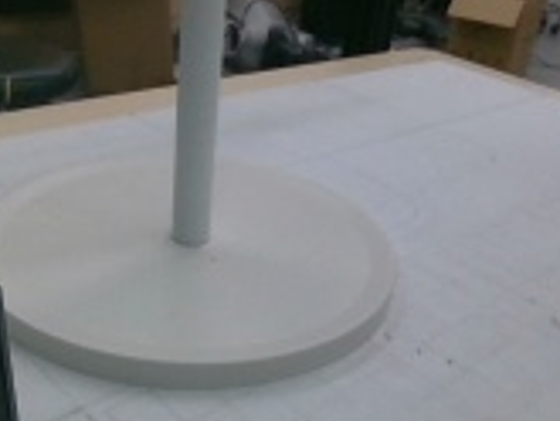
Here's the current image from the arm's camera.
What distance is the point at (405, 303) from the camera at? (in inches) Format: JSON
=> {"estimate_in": 14.4}
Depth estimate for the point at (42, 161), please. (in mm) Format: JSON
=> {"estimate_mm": 471}
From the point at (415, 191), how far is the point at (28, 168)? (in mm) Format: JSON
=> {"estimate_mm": 248}
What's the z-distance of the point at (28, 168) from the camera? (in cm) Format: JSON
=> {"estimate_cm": 45.9}
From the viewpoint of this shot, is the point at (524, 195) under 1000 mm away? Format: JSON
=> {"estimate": true}
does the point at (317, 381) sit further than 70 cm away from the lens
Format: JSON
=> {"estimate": false}
